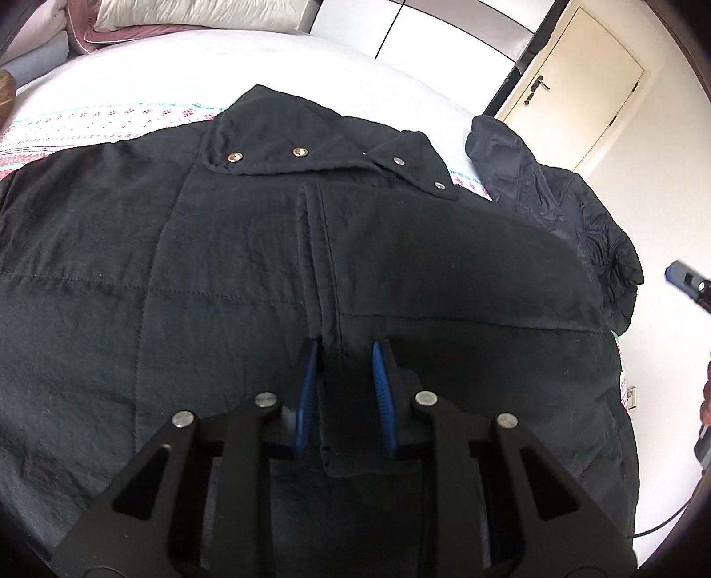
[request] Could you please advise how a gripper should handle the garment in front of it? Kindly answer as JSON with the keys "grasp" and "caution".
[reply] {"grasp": "pinch a fold or edge of the fabric gently between the jaws", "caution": "avoid pulling on the metal snaps and lift slowly so the fabric does not snag"}
[request] Work out how far the black quilted jacket at pixel column 222, row 267 is from the camera's viewpoint. Answer in centimeters. A rough figure will do.
[reply] 13 cm.
[request] How much farther away does the spot at column 507, row 77 sit than the spot at column 387, row 178, in centimeters? A rough figure will do.
[reply] 95 cm.
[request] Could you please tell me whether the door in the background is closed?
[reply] Yes, the door in the background appears to be closed.
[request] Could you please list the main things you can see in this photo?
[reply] Black jacket, bed, pillow, door, white cabinet, gripper jaws
